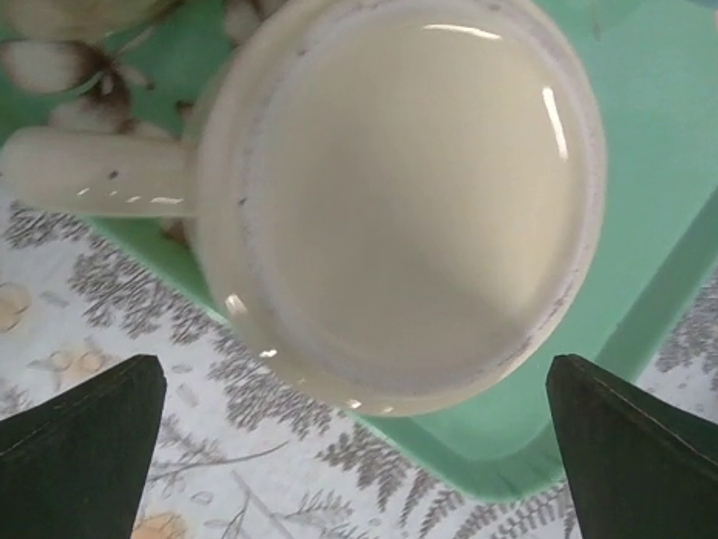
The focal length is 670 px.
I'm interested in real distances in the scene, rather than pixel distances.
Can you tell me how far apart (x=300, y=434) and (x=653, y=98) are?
19.8 cm

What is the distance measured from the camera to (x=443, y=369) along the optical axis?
0.505ft

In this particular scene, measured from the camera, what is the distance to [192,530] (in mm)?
233

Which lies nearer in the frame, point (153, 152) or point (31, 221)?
point (153, 152)

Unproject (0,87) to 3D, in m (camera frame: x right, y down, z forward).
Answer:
(-0.098, -0.050, 0.183)

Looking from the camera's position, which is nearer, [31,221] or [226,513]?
[31,221]

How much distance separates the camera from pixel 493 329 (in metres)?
0.158

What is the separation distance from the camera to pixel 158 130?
0.201m

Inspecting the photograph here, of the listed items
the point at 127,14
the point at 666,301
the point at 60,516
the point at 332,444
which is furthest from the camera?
the point at 666,301

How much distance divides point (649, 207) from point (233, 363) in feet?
0.614

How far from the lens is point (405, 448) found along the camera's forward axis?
0.240 meters

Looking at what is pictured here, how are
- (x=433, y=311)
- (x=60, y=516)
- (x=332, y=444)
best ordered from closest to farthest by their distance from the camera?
1. (x=60, y=516)
2. (x=433, y=311)
3. (x=332, y=444)

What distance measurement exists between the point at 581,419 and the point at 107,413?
0.088 m

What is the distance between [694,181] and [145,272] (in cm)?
23.4

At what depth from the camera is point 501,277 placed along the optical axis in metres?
0.155

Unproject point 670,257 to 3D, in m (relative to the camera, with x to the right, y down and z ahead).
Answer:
(0.139, -0.005, 0.293)

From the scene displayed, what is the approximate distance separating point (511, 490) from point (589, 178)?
15.3cm

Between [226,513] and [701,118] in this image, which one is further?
[701,118]

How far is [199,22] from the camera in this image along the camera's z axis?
0.200 m

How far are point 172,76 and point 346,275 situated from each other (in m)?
0.099

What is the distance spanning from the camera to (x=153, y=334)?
215mm

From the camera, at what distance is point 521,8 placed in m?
0.144

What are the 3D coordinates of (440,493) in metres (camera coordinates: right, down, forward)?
(0.034, 0.093, 0.273)
